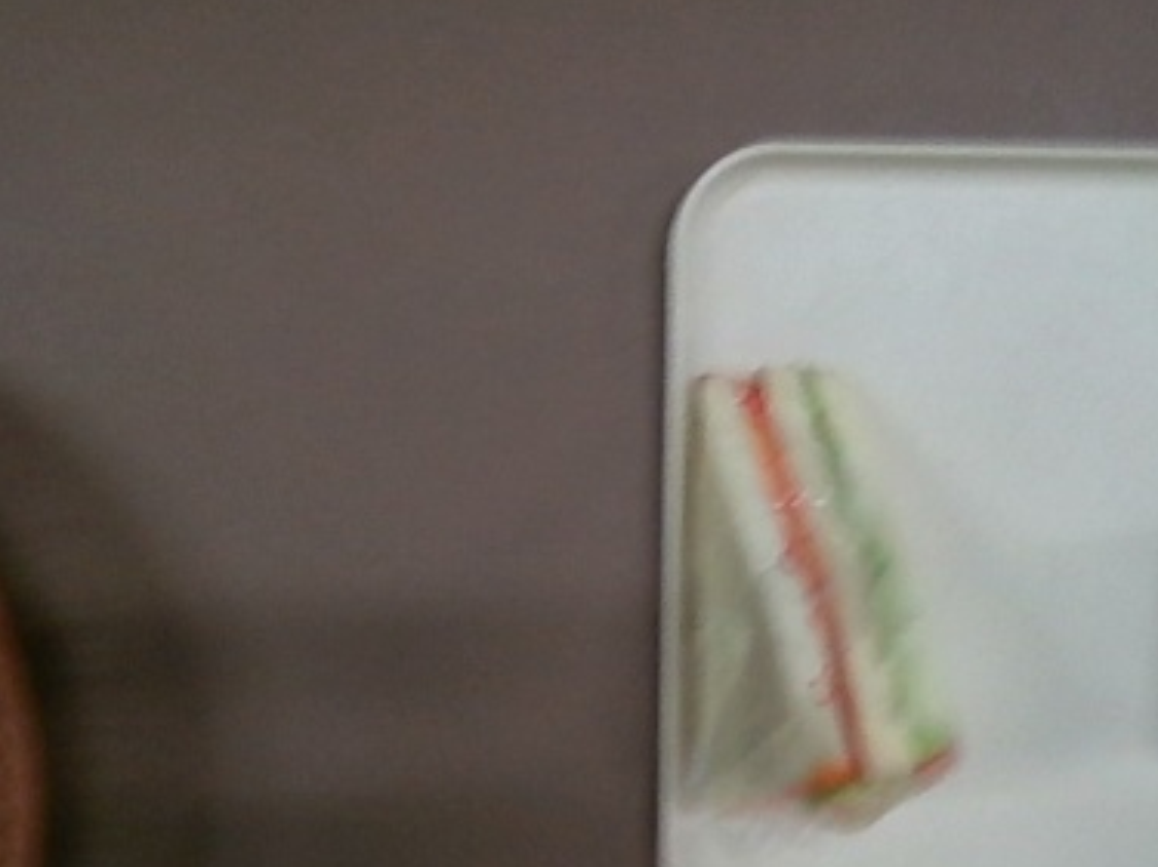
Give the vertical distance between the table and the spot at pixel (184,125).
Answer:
0.0 inches
